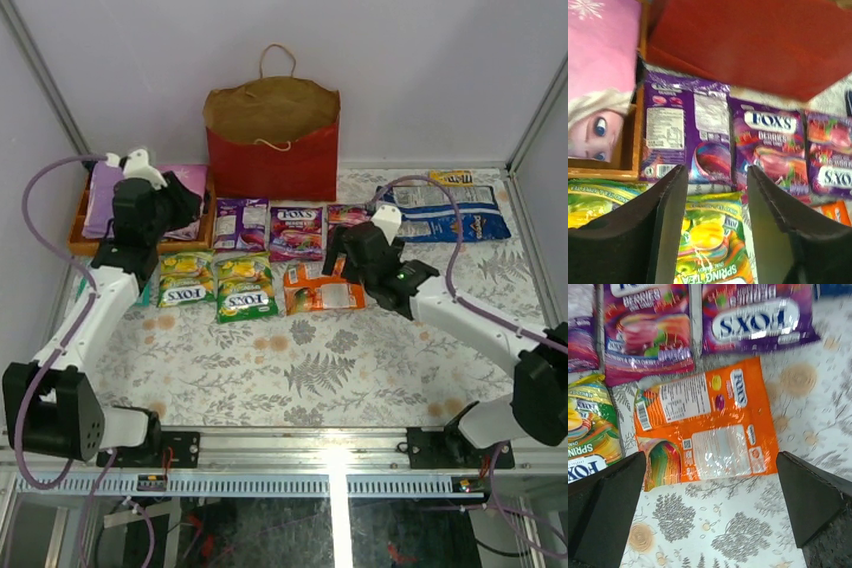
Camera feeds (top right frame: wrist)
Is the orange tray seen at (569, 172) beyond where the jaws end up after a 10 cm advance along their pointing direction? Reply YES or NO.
NO
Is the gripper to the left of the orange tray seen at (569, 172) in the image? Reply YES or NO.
NO
